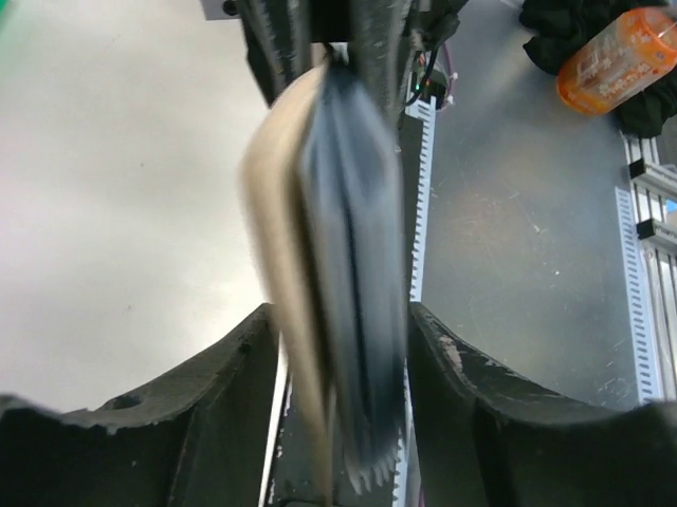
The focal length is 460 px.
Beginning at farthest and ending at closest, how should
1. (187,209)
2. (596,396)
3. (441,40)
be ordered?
(596,396) → (441,40) → (187,209)

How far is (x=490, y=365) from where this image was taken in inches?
3.68

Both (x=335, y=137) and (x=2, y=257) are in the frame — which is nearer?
(x=335, y=137)

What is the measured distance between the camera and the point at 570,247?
24.45 inches

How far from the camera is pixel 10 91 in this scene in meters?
0.395

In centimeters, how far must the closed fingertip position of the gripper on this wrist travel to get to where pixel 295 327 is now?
4.5

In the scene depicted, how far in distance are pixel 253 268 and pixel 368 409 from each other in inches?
13.03

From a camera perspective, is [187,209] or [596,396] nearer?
[187,209]

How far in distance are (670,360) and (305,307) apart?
71.8 centimetres

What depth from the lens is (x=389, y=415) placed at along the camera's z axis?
120 mm

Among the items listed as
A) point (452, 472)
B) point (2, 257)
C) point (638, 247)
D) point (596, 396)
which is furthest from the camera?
point (638, 247)

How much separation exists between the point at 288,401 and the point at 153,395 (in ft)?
1.128

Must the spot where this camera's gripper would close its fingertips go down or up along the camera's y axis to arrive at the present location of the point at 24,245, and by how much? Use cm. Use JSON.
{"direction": "up", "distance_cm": 2.5}

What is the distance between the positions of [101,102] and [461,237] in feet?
1.329

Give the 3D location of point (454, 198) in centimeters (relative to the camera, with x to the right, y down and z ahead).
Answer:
(14.3, -6.9, 56.2)

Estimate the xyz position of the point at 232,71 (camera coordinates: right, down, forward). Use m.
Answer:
(-0.115, -0.197, 0.494)

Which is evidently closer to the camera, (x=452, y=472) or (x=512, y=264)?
(x=452, y=472)

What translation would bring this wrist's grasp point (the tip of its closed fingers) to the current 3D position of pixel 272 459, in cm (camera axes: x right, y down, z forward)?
(-5.6, 15.5, 23.5)

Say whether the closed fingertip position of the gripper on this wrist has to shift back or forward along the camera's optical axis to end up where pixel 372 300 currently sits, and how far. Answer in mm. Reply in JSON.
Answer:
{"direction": "back", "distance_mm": 43}

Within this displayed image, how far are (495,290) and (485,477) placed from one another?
50.4 cm

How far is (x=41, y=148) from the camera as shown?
0.391m

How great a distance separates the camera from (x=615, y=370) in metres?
0.578

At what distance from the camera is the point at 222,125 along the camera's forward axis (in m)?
0.469

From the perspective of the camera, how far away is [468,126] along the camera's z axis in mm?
617

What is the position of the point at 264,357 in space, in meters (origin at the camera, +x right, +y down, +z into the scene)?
(-0.020, 0.028, 0.124)

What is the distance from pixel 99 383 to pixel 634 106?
0.857m

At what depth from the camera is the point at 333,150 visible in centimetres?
10.1
